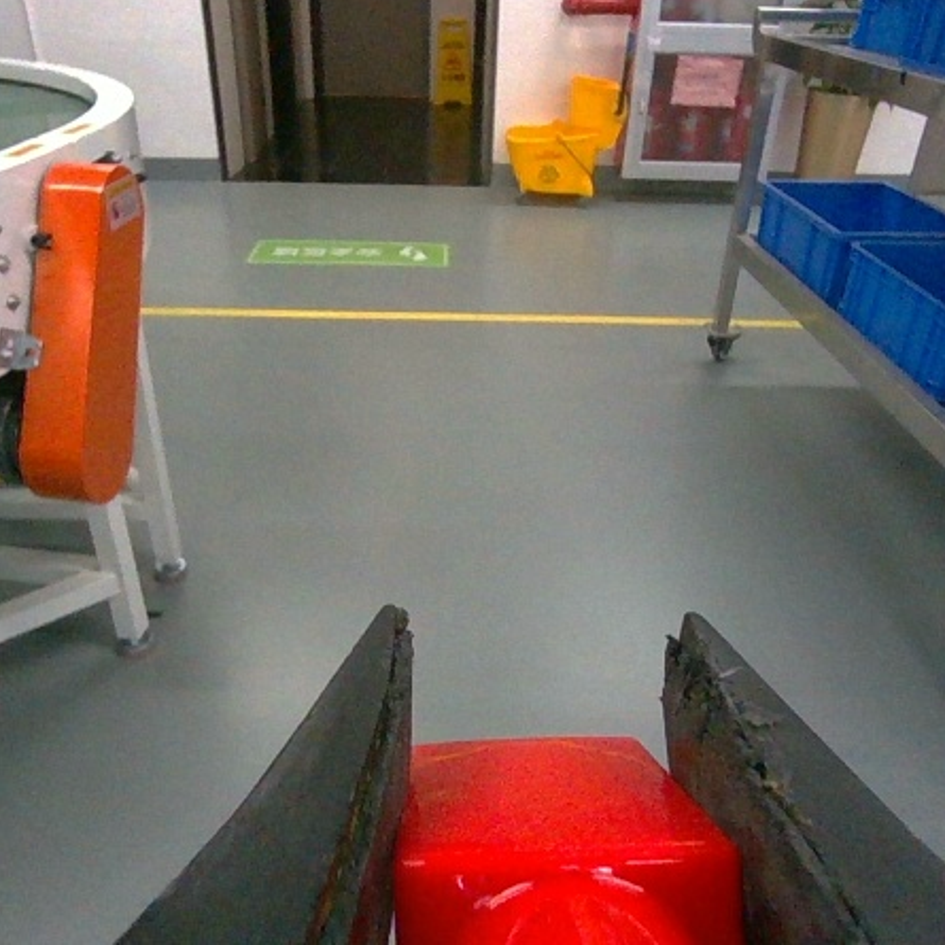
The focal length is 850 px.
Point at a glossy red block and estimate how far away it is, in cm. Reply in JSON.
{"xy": [565, 839], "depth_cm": 7.8}
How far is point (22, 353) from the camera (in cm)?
106.7
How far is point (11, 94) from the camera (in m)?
1.73
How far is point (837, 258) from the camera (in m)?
1.89
